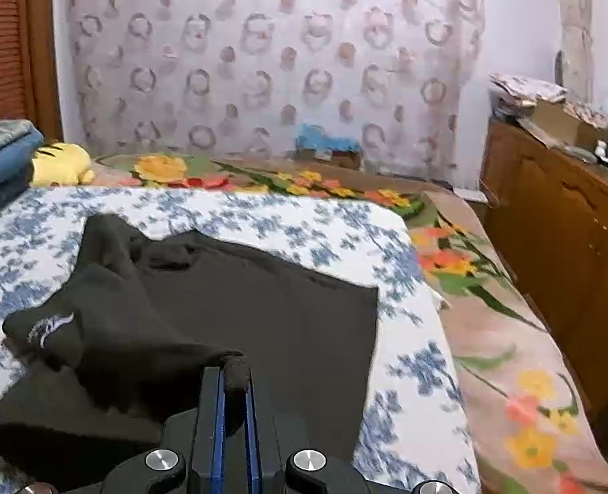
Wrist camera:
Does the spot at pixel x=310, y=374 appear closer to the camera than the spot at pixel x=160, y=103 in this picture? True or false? true
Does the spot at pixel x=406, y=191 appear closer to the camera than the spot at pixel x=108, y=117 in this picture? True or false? true
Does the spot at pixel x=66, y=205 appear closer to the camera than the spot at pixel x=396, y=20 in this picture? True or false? true
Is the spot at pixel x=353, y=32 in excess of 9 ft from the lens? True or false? false
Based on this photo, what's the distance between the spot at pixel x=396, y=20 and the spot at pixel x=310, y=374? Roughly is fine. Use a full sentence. From the spot at pixel x=396, y=20 to the spot at pixel x=310, y=374 it is 7 ft.
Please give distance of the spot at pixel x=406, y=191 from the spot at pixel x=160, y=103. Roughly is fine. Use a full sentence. The Euclidean distance from the spot at pixel x=406, y=191 to the spot at pixel x=160, y=103 measures 5 ft.
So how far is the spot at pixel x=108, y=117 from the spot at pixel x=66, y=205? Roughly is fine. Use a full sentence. Measured in 3D, the distance from the spot at pixel x=108, y=117 to the spot at pixel x=66, y=205 is 7 ft.
